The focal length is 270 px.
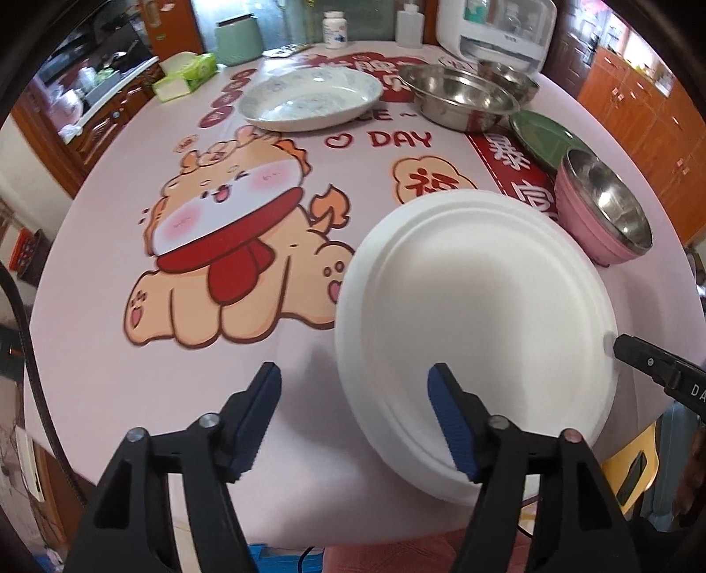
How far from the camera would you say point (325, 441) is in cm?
14.5

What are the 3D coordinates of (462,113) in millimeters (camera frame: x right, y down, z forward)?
(118, -197, 220)

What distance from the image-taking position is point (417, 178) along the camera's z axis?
225 mm

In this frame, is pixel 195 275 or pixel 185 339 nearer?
pixel 185 339

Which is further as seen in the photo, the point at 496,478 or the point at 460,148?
the point at 460,148

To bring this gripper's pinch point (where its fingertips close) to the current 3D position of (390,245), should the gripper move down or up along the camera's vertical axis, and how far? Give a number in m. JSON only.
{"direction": "up", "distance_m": 0.070}

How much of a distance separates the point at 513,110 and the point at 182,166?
15.59 inches

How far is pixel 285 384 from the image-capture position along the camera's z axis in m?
0.159

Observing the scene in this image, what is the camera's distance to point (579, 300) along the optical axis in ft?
0.548

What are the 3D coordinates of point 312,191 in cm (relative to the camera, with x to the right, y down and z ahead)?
(-3.3, -9.2, 21.9)

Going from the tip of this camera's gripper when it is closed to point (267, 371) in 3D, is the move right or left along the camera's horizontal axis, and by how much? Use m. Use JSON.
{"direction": "left", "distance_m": 0.033}

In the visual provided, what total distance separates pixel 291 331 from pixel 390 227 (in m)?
0.097

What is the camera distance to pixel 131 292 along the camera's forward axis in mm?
187

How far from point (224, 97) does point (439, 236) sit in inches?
16.99

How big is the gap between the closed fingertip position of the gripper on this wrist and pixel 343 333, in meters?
0.025

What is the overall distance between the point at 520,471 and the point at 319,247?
182 millimetres

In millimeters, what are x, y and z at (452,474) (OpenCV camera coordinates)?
(55, 95, 117)

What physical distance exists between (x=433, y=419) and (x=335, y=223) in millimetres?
157

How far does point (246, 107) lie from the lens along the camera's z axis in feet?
0.850

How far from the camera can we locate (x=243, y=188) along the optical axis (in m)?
0.226

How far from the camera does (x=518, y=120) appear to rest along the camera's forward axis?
255 mm

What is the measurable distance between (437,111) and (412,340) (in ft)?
0.828

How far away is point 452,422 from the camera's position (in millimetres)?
83

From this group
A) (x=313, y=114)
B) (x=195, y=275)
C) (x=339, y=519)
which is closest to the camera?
(x=339, y=519)

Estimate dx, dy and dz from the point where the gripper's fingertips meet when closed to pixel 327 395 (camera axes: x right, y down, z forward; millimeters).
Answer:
(-14, 23, 26)

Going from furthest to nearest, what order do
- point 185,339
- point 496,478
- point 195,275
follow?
point 195,275 > point 185,339 > point 496,478

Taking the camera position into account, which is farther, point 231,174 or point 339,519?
point 231,174
